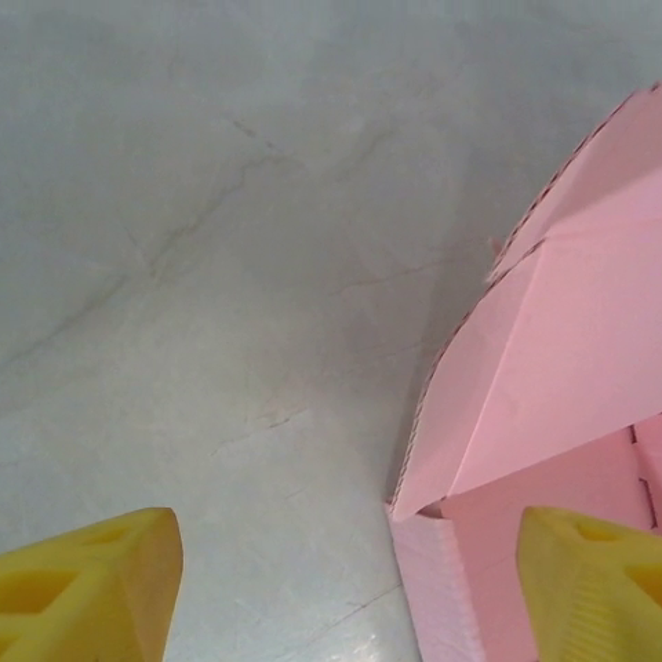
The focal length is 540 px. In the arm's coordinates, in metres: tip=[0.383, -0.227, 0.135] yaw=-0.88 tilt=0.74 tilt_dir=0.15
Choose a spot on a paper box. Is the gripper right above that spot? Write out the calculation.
Paper box: at (637, 297)
Spot straight below the gripper: (210, 478)
Error right in the image ~ 0.107 m
Error up in the image ~ 0.056 m
Image right, in the arm's axes = (cos(yaw), sin(yaw)) = (cos(-0.88), sin(-0.88)) = (0.637, -0.771)
Image up, in the arm's axes = (-sin(yaw), cos(yaw)) = (0.771, 0.637)
Move = error right * image right + error up * image up = 0.107 * (0.637, -0.771) + 0.056 * (0.771, 0.637) = (0.111, -0.047) m
Target = tip + move = (0.383, -0.227) + (0.111, -0.047) = (0.494, -0.274) m
Distance to move = sqrt(0.111**2 + (-0.047)**2) = 0.121 m
Lined up (within 0.02 m)? 0.121 >= 0.02, so no
